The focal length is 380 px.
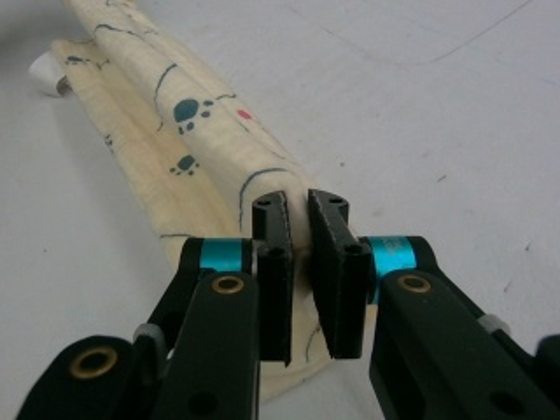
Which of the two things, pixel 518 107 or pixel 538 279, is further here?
pixel 518 107

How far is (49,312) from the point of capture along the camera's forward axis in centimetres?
17.3

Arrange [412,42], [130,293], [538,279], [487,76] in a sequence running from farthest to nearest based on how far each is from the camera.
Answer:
[412,42] > [487,76] > [130,293] > [538,279]

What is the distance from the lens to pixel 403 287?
2.73 inches

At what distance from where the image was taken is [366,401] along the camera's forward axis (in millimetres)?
129

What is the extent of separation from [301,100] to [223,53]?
0.08 meters

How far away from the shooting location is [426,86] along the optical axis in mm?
201

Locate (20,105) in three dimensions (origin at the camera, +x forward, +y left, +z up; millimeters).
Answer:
(280, 201, 81)

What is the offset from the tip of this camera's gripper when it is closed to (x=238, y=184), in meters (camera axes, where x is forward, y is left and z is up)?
(0.015, 0.016, 0.015)

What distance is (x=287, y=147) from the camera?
19.8cm

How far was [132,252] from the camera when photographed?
0.597 feet

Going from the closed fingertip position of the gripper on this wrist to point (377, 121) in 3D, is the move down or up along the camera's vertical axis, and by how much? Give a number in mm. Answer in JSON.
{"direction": "up", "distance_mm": 51}

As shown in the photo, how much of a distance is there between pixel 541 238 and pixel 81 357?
0.517 ft

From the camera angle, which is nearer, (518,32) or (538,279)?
(538,279)

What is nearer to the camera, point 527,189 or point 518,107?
point 527,189

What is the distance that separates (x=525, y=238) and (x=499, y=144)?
4.8 centimetres

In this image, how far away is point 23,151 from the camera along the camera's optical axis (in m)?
0.25

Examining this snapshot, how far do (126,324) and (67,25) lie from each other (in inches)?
12.27

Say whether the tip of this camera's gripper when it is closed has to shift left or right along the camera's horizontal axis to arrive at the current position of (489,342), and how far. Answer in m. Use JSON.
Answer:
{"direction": "right", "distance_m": 0.028}

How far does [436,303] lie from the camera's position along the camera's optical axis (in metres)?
0.07

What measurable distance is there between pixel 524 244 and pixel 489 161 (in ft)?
0.13

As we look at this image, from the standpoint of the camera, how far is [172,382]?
0.155 ft

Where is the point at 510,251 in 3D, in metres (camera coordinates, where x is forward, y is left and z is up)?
(0.147, -0.086, -0.015)

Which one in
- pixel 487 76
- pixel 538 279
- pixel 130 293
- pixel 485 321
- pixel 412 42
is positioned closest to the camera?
pixel 485 321

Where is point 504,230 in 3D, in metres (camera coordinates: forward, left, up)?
(0.152, -0.087, -0.008)

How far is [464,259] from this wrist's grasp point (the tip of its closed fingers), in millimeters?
78

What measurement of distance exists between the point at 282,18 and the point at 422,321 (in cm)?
25.5
